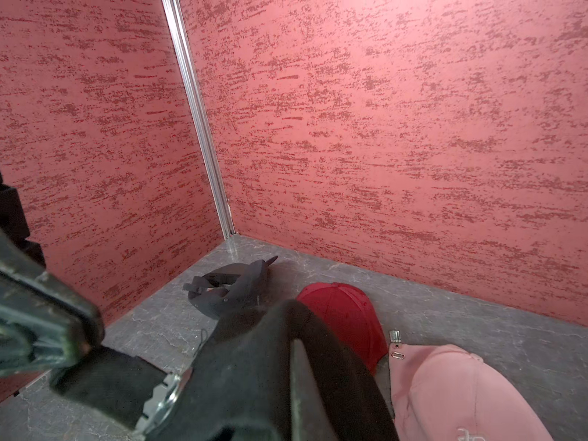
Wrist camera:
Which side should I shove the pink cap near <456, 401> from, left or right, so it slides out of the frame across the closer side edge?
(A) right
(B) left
(B) left
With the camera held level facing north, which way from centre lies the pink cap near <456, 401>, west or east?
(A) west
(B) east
(B) east
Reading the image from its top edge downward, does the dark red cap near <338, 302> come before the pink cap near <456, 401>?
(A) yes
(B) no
(A) yes
